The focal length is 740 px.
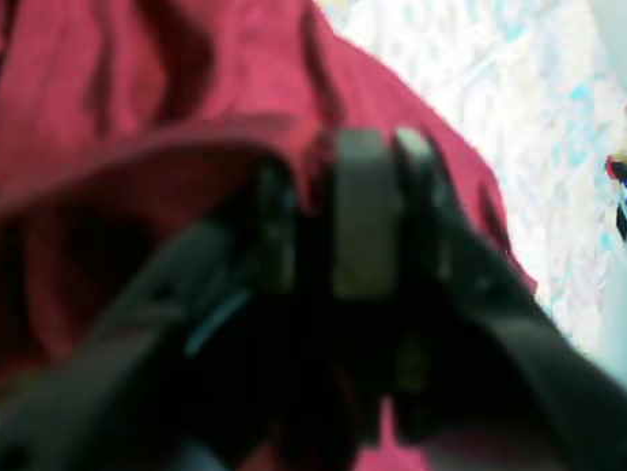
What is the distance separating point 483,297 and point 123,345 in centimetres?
4.2

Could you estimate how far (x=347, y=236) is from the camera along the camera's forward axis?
10.2cm

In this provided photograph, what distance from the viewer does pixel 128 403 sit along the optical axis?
73 mm

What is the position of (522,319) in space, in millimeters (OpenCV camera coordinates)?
(24, 10, 84)

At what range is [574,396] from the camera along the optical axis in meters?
0.071

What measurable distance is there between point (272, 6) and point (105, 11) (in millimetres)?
90

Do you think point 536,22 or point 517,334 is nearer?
point 517,334

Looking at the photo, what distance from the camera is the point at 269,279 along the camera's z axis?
97 mm

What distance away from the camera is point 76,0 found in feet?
0.803

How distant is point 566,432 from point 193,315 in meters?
0.043

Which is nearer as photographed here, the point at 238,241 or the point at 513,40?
the point at 238,241

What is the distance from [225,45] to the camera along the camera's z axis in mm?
274

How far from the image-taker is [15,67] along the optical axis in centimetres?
23.2

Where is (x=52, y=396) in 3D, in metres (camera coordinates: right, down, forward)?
(-0.025, 0.016, 0.073)

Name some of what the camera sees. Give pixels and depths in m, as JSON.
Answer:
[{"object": "t-shirt", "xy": [117, 0], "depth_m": 0.257}]

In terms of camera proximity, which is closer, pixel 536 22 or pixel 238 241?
pixel 238 241

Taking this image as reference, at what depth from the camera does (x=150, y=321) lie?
85 mm

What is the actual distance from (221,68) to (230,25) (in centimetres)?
1.8
